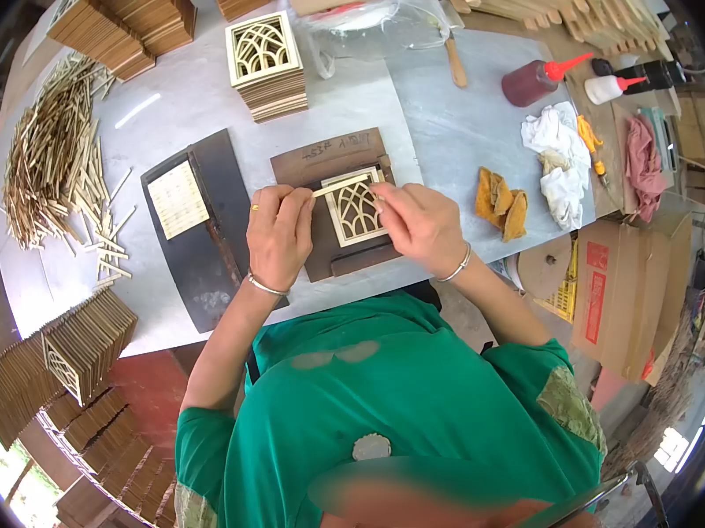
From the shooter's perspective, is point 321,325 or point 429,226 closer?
point 429,226

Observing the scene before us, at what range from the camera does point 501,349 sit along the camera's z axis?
0.923 ft

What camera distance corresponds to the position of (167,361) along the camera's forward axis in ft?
2.056

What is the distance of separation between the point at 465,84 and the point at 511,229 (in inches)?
9.29

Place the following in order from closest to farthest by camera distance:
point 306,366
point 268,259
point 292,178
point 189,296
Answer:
point 306,366
point 268,259
point 292,178
point 189,296

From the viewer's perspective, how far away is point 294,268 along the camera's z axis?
0.944 feet

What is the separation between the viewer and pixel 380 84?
1.022 ft

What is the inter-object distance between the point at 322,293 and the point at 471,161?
0.293 metres

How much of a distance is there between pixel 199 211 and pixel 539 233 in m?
0.542

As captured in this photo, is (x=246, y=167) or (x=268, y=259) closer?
(x=268, y=259)

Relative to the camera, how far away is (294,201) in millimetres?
266

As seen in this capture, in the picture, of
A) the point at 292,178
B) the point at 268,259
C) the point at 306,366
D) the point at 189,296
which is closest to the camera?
the point at 306,366

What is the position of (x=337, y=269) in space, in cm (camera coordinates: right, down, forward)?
(-1.9, 0.7, 34.6)

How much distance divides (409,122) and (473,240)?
0.196 meters

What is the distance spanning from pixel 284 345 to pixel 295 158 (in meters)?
0.253

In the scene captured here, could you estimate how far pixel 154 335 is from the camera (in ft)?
1.208

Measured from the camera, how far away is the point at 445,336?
266 mm

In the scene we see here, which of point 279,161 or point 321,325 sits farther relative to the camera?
point 321,325

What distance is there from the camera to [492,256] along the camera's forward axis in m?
0.390

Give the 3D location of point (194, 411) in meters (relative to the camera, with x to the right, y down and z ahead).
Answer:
(-0.205, 0.194, 0.270)

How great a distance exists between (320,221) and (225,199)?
0.441 feet

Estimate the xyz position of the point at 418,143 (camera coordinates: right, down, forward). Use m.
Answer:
(0.093, -0.167, 0.343)

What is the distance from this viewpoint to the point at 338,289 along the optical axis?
37.5 cm
